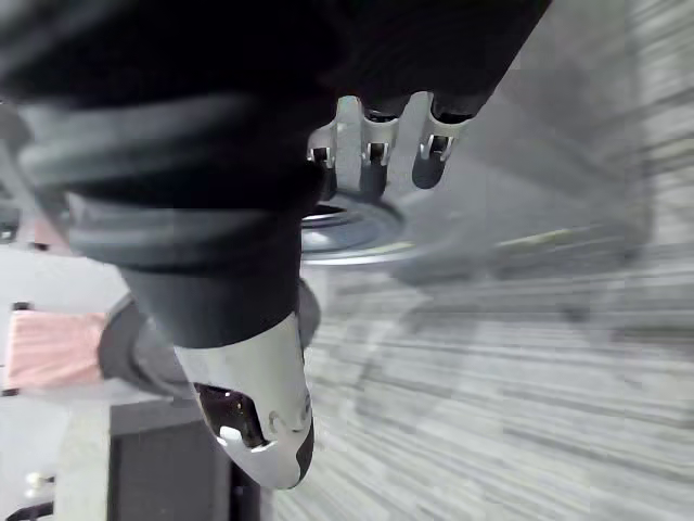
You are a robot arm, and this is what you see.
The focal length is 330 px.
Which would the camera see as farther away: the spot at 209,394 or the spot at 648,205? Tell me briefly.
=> The farther one is the spot at 648,205.
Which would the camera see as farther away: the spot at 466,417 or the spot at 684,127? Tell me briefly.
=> The farther one is the spot at 466,417.
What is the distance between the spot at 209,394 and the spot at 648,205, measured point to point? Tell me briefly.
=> About 61.7 centimetres.
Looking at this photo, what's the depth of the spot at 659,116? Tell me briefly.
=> Roughly 45.0 centimetres from the viewpoint.
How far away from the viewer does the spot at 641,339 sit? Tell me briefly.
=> 46.6 centimetres.
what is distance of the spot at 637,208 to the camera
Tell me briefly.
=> Looks like 47.2 centimetres.
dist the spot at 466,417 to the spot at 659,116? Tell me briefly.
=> 60.8 centimetres or so.
